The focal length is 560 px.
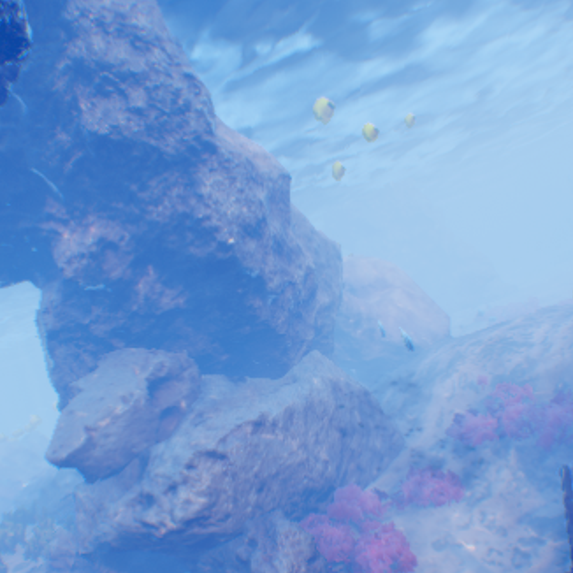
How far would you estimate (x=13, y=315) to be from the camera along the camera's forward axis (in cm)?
4747

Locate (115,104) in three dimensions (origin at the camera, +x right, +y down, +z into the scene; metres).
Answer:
(-3.42, -3.56, 11.78)

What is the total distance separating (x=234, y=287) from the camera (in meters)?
13.7

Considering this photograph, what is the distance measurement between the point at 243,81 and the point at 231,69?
1246 millimetres

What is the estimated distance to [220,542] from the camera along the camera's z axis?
10.9 metres

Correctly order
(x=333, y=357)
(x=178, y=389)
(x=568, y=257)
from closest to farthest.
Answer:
(x=178, y=389), (x=333, y=357), (x=568, y=257)

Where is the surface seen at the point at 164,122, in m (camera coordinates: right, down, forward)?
(-2.54, -3.34, 12.21)

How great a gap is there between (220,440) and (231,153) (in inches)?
256

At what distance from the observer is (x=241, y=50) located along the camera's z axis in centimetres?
1753

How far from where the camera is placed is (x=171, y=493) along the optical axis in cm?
1039

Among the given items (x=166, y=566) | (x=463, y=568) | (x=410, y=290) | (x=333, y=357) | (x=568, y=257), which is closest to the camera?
(x=463, y=568)

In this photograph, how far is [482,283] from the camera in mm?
46904

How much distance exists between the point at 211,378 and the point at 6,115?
23.6 ft

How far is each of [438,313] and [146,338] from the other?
14.4 m

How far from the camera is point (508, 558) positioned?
9.69 m

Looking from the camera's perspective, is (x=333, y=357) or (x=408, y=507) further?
(x=333, y=357)

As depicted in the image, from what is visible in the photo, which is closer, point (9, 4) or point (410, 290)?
point (9, 4)

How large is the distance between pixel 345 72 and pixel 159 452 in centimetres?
1663

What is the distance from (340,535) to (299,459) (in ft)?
5.82

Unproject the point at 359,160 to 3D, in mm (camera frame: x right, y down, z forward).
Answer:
(4892, -8131, 38516)

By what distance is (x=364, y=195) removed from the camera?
5327 centimetres

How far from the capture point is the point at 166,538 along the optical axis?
10663 mm

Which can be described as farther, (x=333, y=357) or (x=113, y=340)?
(x=333, y=357)
